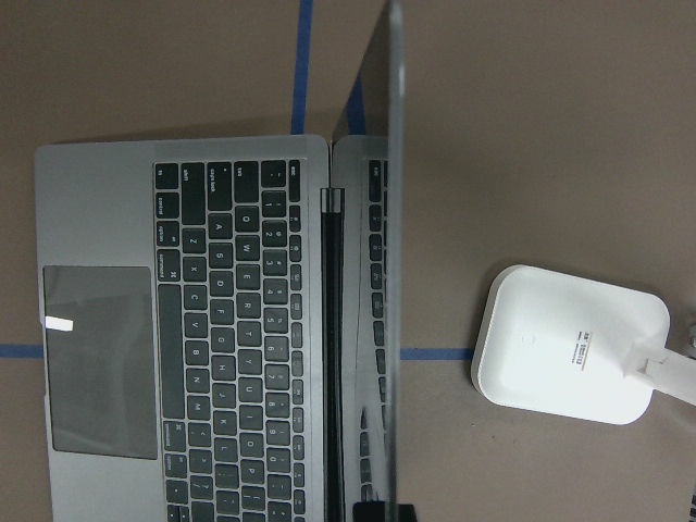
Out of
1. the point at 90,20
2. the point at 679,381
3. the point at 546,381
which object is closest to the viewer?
the point at 90,20

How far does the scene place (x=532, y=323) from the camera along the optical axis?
403 mm

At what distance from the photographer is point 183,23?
35.0 centimetres

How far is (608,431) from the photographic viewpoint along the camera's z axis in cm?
43.7

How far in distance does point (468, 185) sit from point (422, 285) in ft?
0.28

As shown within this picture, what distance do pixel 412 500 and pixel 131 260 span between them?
288mm

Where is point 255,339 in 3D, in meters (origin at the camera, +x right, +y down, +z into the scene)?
(-0.066, 0.055, 0.359)

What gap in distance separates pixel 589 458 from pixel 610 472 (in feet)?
0.09

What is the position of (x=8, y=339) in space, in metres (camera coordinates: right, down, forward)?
(-0.234, 0.053, 0.347)

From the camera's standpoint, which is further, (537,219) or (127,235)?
(537,219)

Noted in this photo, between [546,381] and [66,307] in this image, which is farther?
[546,381]

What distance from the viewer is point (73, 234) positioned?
13.47 inches

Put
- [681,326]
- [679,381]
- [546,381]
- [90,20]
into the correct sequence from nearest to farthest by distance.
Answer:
[90,20] → [679,381] → [546,381] → [681,326]

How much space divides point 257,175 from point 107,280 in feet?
0.41

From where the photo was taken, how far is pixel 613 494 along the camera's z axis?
1.460ft

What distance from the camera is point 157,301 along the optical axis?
0.35m

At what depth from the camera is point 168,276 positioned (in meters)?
0.35

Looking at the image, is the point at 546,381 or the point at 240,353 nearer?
the point at 240,353

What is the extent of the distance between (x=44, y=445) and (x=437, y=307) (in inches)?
11.92

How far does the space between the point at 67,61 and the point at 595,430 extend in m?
0.50

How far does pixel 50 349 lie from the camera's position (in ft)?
1.14

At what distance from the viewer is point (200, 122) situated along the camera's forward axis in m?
0.36

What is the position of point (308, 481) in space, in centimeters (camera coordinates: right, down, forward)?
(-2.9, 16.1, 37.1)
